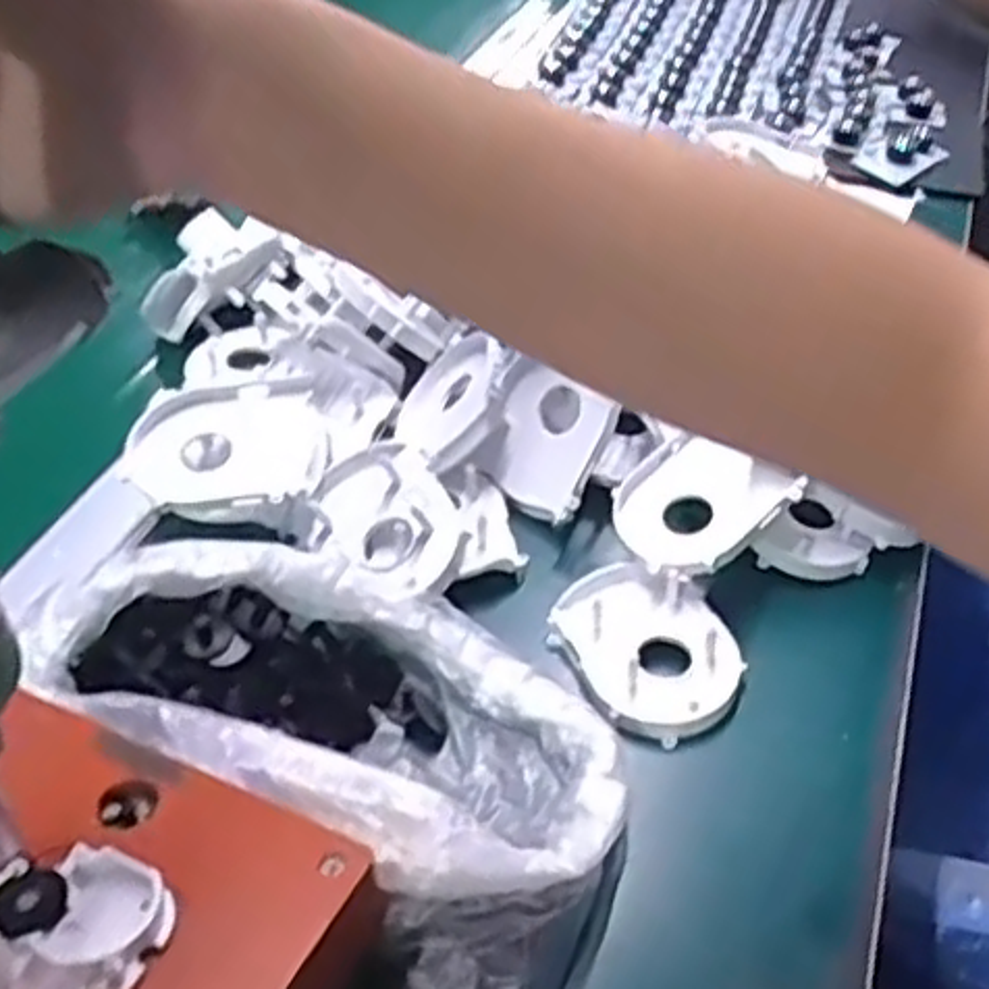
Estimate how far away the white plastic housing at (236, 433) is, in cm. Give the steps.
Edges: (118, 461), (328, 434)
True size ≈ 9.7 cm
Size in the image = √((328 − 118)² + (461 − 434)²) = 212 px
Focal length ≈ 1160 px
Distance = focal length × true size ÷ size in the image = 1160 × 9.7 ÷ 212 = 53.1 cm
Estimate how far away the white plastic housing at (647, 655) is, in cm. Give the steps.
Edges: (592, 571), (707, 732)
True size ≈ 8.4 cm
Size in the image = √((707 − 592)² + (732 − 571)²) = 198 px
Distance = focal length × true size ÷ size in the image = 1160 × 8.4 ÷ 198 = 49.2 cm
